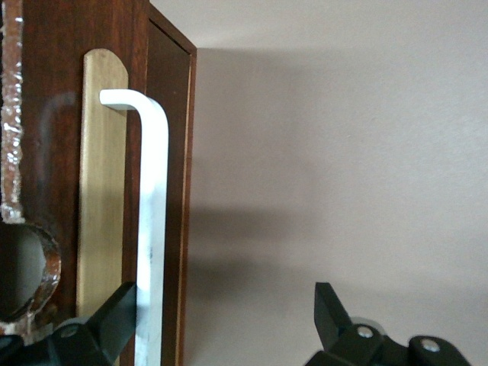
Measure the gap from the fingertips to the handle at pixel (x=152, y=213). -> 68 millimetres
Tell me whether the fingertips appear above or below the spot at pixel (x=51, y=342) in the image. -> above
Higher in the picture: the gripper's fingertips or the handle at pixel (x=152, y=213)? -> the handle at pixel (x=152, y=213)
